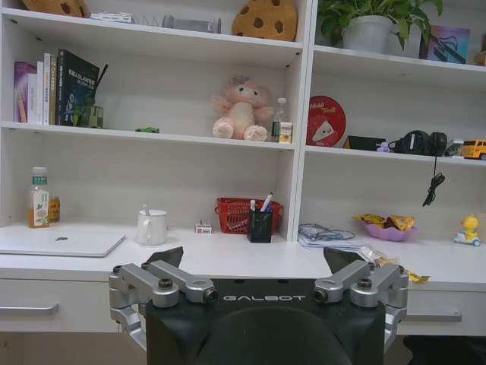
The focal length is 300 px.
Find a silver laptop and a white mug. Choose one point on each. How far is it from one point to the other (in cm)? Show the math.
Silver laptop: pixel (61, 242), depth ≈ 83.0 cm
White mug: pixel (150, 226), depth ≈ 89.3 cm
Gap in the image plane ≈ 23.5 cm
Depth gap = 89.3 − 83.0 = 6.3 cm
Straight-line distance = √(gap in the image plane² + depth gap²) = √(23.5² + 6.3²) = 24.3 cm
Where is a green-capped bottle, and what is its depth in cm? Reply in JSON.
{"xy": [38, 199], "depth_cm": 98.3}
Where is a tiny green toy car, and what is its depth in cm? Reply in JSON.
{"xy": [148, 129], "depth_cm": 104.3}
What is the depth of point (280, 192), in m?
1.20
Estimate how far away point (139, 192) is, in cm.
123.7
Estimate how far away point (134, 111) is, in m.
1.21
